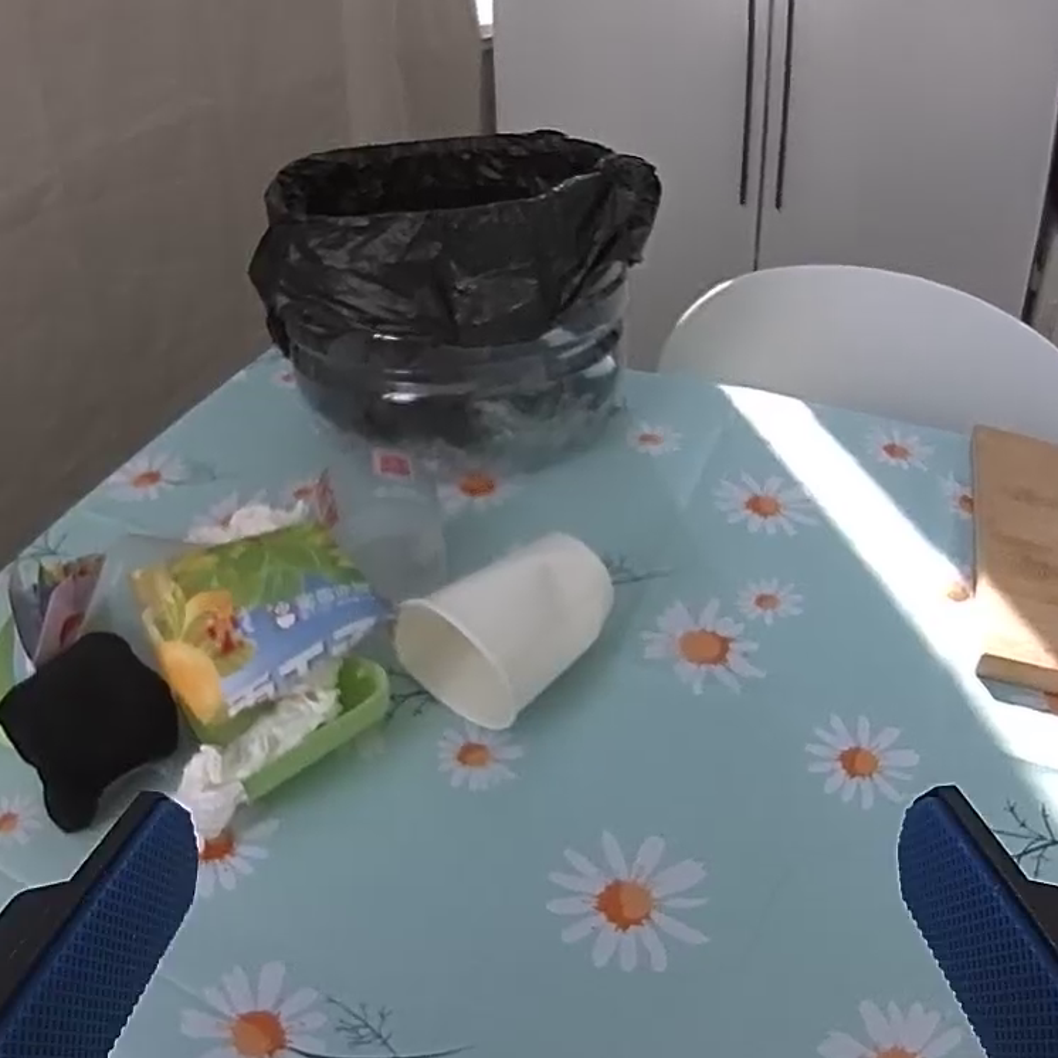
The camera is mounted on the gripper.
**Does the frosted plastic cup measure less than 5.3 inches from side to side? Yes or no?**
yes

**What's the depth to the frosted plastic cup? In inches, please. Reply in plain English.**
The camera is separated from the frosted plastic cup by 14.9 inches.

**Sanity check: how long is the frosted plastic cup really? In inches, please. Reply in plain English.**
The span of the frosted plastic cup along its longest direction is 4.1 inches.

